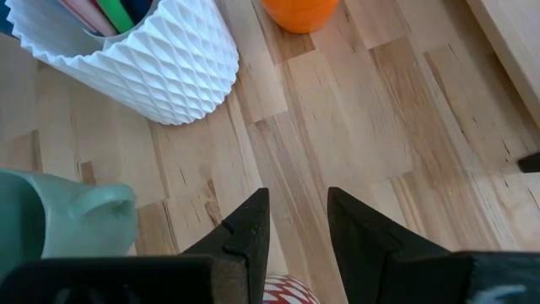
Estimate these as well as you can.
- What's the sideways correction so the jaws line up with the green mug at (68, 219) in centimetres? No need to be exact. Answer in JSON. Use signs: + is right.
- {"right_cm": -15}
- how far from the orange mug at (300, 15) are the gripper tips right now
I need it in centimetres. No need to be exact. Answer in JSON.
- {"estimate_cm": 19}
- depth of the green mug at (68, 219)
I need it in centimetres. No need to be exact. Answer in JSON.
- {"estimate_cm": 18}
